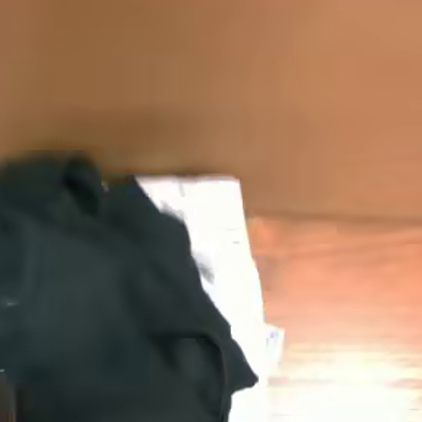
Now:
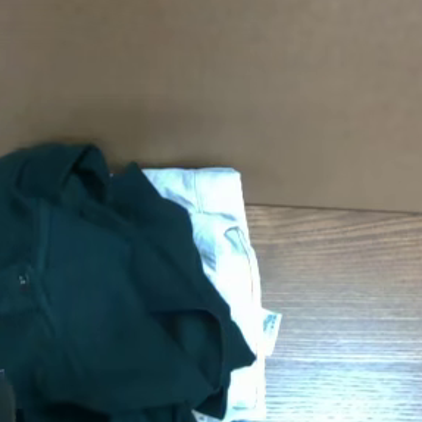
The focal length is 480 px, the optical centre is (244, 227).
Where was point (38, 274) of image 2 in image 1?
[26, 295]
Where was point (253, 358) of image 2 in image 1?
[255, 379]
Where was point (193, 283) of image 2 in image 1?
[191, 303]
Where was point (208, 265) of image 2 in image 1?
[206, 280]
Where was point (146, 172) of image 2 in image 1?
[142, 185]
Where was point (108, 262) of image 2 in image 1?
[100, 280]
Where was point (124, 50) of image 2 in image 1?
[116, 55]
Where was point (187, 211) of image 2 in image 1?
[185, 224]
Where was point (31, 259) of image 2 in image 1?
[18, 279]
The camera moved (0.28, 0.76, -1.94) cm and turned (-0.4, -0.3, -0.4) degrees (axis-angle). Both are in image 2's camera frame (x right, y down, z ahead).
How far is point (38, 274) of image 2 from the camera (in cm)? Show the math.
Same point in image 1: (26, 295)
Lens distortion: small
Corrected for the turn = (26, 295) rotated by (0.4, 0.3, 0.4) degrees = (29, 290)
Disparity in y = 290 - 274 = 16 px
Pixels from centre = 290 - 227 = 63 px
Depth = (focal length * move down - pixels from centre * move ahead) / disparity = (480 * 0.76 - 63 * (-1.94)) / 16 = (364.8 - (-122.22)) / 16 = 487.02 / 16 = 30.4 cm
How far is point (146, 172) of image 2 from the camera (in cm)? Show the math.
Same point in image 1: (142, 185)
Lens distortion: small
Corrected for the turn = (142, 185) rotated by (0.4, 0.3, 0.4) degrees = (145, 181)
Disparity in y = 181 - 172 = 9 px, too small to triangulate
Estimated depth ~ 41.4 cm
